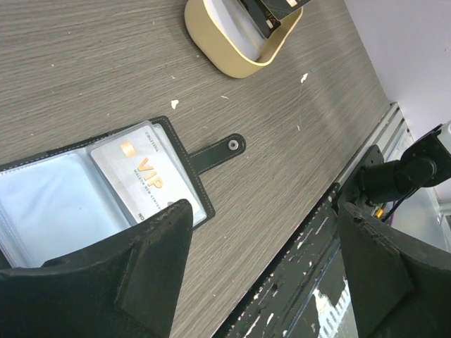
(1) Tell me: which way should the gripper move sideways to line up with the black card holder at <178, 146>, left or right?
Solution: Left
(2) Is the gripper located left or right of the white VIP credit card at <143, 176> in the camera view?
Solution: Right
